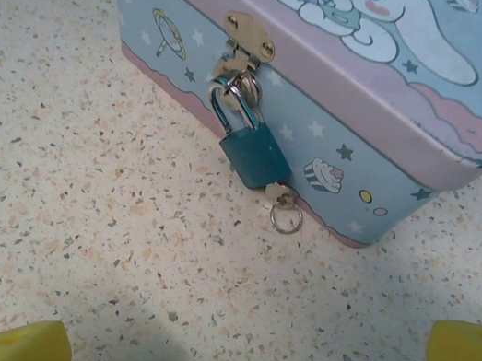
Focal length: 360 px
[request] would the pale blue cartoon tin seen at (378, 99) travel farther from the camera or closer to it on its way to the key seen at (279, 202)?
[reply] farther
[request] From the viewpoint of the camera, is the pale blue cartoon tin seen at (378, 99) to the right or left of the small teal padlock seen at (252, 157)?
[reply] right
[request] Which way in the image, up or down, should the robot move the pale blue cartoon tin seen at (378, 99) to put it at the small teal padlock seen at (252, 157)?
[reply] down
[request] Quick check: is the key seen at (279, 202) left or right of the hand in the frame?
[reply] right
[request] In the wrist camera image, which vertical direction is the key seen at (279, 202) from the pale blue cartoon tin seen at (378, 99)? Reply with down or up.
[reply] down
